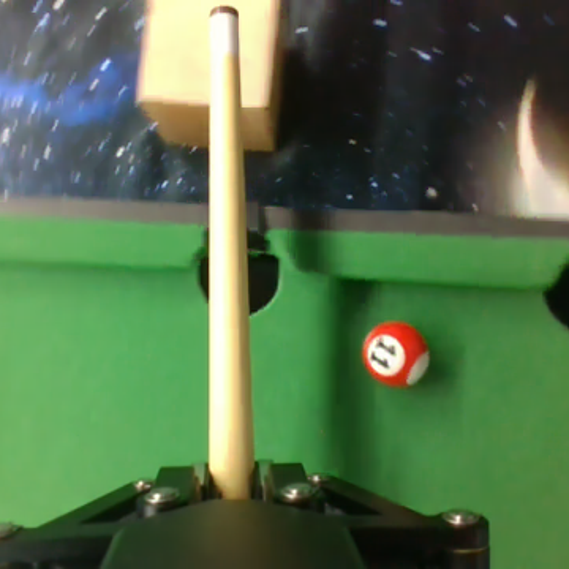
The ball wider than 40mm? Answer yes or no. no
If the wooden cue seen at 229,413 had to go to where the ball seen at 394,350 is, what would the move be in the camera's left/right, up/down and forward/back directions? right 61mm, up 5mm and forward 100mm
